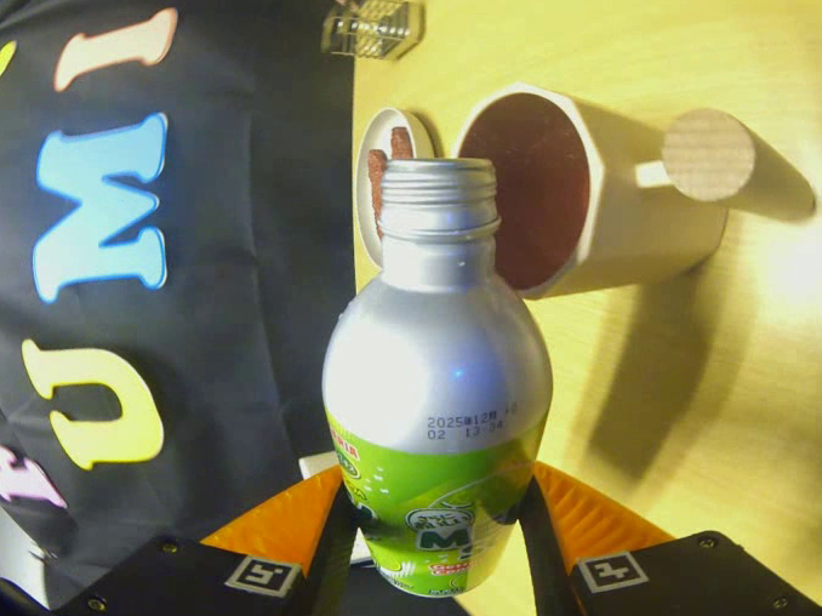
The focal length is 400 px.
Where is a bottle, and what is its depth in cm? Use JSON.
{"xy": [435, 381], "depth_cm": 8.3}
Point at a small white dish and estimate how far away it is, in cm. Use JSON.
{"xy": [382, 120], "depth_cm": 44.5}
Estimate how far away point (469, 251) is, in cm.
8.6
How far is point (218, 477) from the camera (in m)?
0.67
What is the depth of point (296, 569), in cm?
6.8
